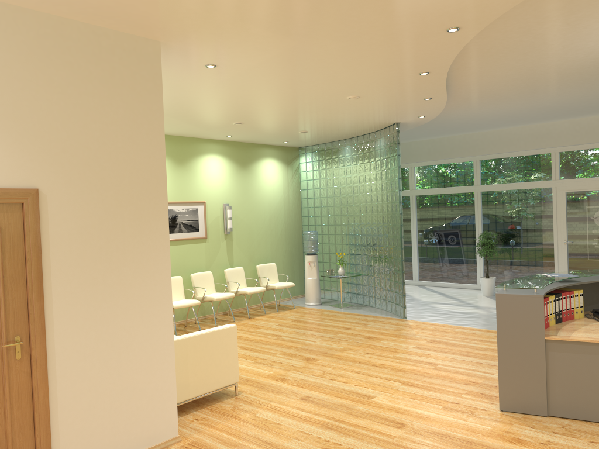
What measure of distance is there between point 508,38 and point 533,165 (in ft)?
21.0

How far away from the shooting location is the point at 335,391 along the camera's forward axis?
541 centimetres

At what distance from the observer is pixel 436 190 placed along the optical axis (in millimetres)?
12272

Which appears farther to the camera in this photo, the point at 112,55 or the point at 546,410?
the point at 546,410

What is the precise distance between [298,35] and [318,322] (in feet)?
18.5

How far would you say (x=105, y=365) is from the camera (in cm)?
391

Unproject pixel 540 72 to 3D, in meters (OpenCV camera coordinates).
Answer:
(2.98, -1.88, 6.40)

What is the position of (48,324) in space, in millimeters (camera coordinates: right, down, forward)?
(-1744, 697, 3602)

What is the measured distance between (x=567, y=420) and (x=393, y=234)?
5.01 meters

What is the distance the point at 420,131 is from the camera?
10972 millimetres

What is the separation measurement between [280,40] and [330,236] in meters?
6.96

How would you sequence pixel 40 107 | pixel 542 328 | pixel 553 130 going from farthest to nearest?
pixel 553 130
pixel 542 328
pixel 40 107

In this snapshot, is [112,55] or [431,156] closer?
[112,55]

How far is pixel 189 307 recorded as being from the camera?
888 centimetres

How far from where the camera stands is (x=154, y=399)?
4209mm

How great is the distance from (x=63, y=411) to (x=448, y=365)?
4.28m

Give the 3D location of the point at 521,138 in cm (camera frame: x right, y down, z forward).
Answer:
(462, -178, 1080)

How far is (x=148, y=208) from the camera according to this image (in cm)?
420

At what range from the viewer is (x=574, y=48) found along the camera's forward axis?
17.9 feet

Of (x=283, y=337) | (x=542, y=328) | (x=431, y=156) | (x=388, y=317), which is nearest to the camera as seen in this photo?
(x=542, y=328)

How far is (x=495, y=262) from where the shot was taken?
11420mm

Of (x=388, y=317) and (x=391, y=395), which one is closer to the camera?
(x=391, y=395)

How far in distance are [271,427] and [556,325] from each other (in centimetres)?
285
